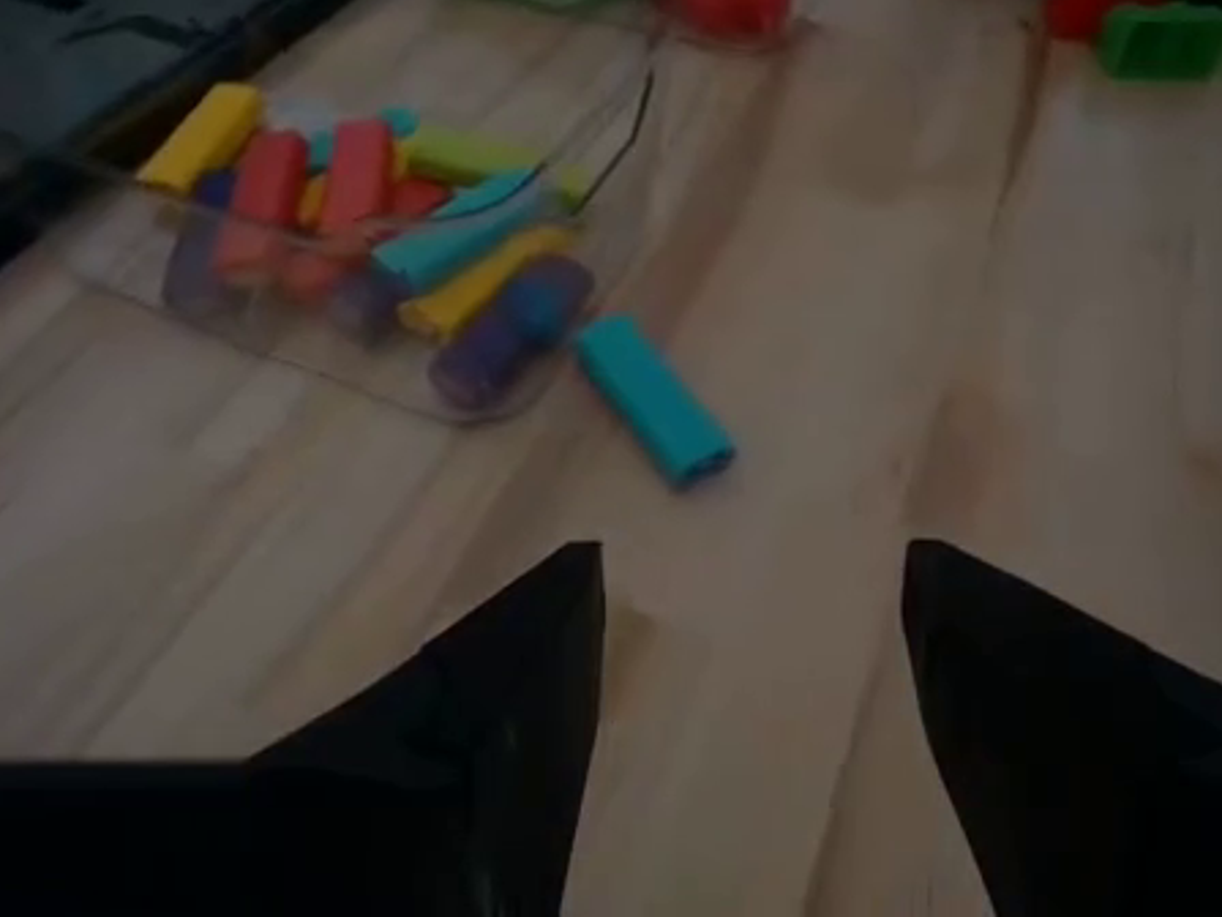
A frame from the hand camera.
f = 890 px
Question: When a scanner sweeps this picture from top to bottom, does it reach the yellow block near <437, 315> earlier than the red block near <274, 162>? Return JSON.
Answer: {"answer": "no"}

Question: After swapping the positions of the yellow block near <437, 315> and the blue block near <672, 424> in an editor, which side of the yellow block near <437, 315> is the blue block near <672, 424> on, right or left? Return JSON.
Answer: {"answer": "left"}

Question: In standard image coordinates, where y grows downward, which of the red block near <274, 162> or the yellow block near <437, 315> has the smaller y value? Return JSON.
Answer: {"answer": "the red block"}

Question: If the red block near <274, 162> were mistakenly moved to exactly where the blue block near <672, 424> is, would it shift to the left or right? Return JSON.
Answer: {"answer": "right"}

